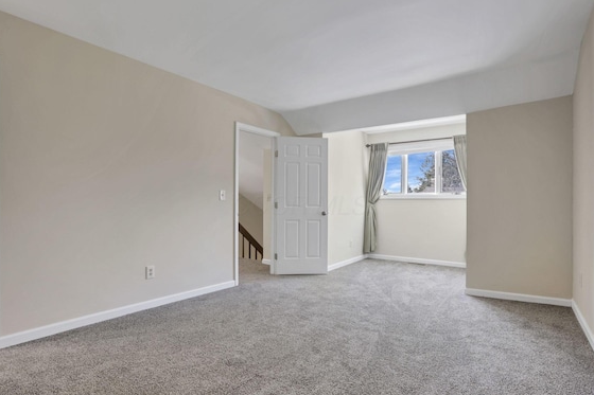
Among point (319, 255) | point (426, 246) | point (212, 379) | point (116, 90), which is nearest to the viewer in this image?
point (212, 379)

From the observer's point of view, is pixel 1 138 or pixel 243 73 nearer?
pixel 1 138

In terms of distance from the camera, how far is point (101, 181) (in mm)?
3075

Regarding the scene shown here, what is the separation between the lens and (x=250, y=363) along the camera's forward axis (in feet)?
7.31

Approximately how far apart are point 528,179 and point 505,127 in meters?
0.63

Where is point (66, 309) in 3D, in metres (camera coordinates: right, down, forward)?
(-1.91, 0.93, 2.82)

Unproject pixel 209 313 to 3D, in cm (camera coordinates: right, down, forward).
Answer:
(-84, 112, 326)

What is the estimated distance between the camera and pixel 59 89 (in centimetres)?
283

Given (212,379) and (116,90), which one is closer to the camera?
(212,379)

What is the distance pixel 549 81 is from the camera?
3.41 meters

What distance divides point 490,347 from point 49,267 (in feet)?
11.3

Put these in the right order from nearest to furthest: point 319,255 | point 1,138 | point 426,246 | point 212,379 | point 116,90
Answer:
point 212,379 → point 1,138 → point 116,90 → point 319,255 → point 426,246

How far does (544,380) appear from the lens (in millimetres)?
1994

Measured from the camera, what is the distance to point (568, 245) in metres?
3.49

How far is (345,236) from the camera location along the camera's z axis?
6017 millimetres

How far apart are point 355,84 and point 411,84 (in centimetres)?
63

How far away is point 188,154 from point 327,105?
2052mm

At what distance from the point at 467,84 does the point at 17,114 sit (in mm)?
4154

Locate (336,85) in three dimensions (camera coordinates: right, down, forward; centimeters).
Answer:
(46, -130, 400)

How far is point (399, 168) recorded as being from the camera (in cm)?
661

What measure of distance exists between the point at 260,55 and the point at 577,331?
3.62m

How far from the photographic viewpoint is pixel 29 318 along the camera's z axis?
2.62 metres
